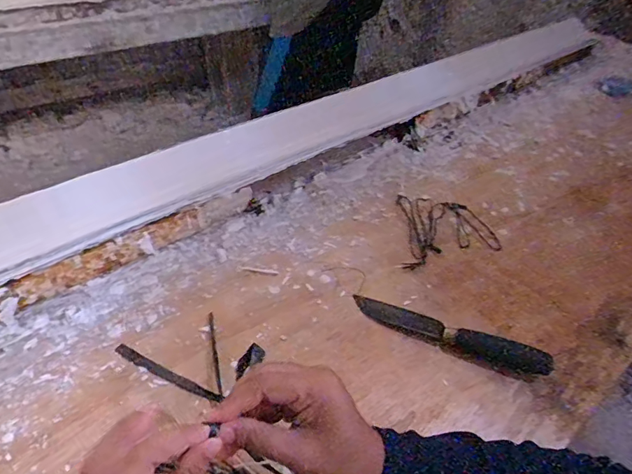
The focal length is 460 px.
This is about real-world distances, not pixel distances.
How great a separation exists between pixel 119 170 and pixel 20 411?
425 mm

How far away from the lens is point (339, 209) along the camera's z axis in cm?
66.8

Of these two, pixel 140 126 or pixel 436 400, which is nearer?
pixel 436 400

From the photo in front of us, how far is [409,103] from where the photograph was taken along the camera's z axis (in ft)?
2.768

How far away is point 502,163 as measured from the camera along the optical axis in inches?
32.11

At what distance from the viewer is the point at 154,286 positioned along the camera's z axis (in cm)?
53.8

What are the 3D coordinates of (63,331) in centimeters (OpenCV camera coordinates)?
(-26.2, 9.8, 48.3)

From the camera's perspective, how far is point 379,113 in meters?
0.866

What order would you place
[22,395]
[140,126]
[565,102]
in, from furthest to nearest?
[140,126], [565,102], [22,395]

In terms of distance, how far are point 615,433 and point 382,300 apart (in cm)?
26.1

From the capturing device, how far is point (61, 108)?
213.6 centimetres

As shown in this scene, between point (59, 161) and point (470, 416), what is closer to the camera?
point (470, 416)

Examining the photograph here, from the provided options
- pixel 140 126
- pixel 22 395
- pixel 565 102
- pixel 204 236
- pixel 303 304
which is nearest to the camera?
pixel 22 395

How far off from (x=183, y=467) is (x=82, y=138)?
2161 millimetres

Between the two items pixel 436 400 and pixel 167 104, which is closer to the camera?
pixel 436 400

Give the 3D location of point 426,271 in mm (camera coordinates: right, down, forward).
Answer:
(141, 44, 591)

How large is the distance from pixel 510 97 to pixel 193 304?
0.817m

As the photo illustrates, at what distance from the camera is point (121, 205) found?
2.416 feet

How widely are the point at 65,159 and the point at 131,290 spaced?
1.763 m

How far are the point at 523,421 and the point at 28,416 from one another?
46.0 cm

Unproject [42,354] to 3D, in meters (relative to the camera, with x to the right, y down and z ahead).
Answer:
(-0.271, 0.117, 0.463)

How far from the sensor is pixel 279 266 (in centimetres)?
57.6

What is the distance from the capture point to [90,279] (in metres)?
0.533
